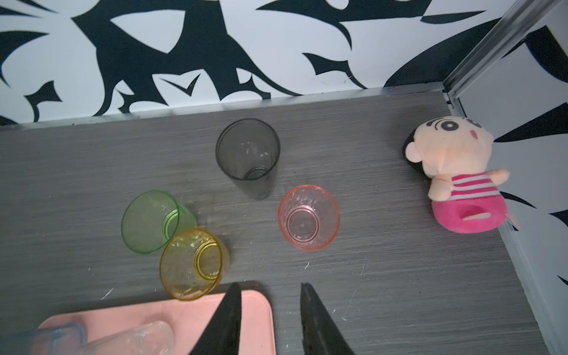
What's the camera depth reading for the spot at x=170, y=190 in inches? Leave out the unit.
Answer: 15.4
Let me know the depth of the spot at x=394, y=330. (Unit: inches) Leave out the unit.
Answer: 11.8
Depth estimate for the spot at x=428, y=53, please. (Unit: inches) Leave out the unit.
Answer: 15.6
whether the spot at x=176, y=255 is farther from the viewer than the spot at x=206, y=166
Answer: no
